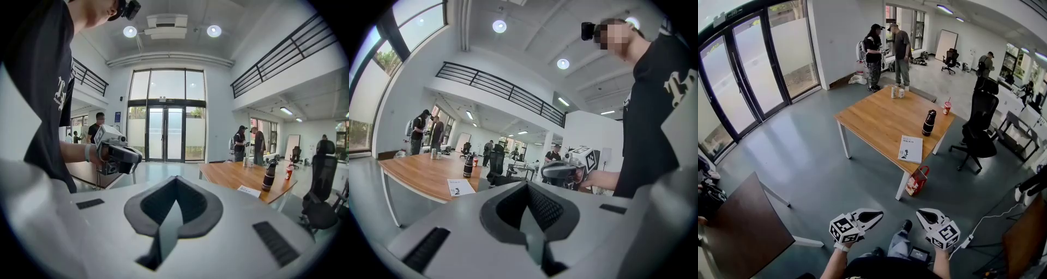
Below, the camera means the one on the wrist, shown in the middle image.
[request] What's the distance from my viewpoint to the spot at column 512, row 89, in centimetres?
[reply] Somewhere near 300.2 centimetres.
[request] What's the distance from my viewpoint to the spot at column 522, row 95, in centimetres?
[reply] Somewhere near 326.4 centimetres.
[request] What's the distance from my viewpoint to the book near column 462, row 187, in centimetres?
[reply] Somewhere near 53.6 centimetres.
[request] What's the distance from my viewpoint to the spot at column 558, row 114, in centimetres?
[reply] Somewhere near 428.0 centimetres.
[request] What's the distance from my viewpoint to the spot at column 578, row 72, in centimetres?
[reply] Somewhere near 351.5 centimetres.
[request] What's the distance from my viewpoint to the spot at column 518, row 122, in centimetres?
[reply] Somewhere near 415.6 centimetres.
